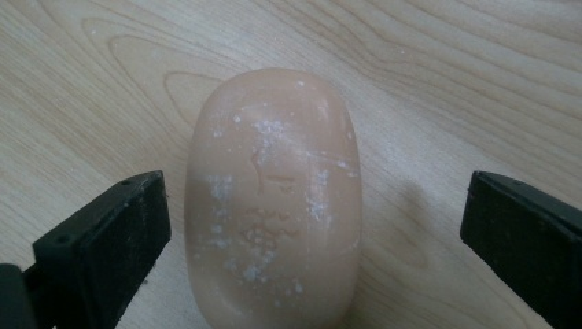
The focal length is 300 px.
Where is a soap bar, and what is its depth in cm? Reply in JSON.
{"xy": [273, 200], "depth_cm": 8.8}
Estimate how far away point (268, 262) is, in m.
0.086
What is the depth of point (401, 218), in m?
0.112
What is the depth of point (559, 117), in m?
0.114
